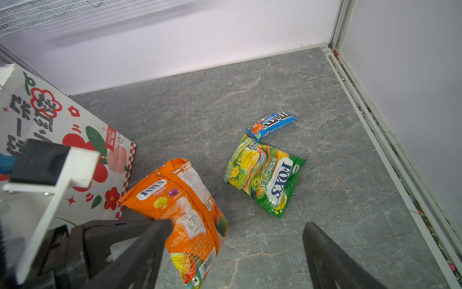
Query: to bring the blue packet seen at column 270, row 123 to the orange packet seen at column 172, row 196, closer to camera or farther from camera?
(1) farther (2) closer
Result: (2) closer
Query: To get to the orange packet seen at column 172, row 196 in this view, which way must the green packet seen at column 262, row 170 slide, left or right?
(1) left (2) right
Result: (1) left
Query: Is the width of the green packet seen at column 262, row 170 larger than 80 mm?
(1) Yes (2) No
Result: (1) Yes
Query: Against the orange packet seen at column 172, row 196 as a reference, what is the depth of the green packet seen at column 262, row 170 relative to the camera? Select farther or closer.
(1) farther (2) closer
Result: (1) farther
Query: The blue packet seen at column 270, row 123 is fixed in place; which horizontal direction should the orange packet seen at column 172, row 196 be shifted to reach it?
(1) left (2) right
Result: (2) right
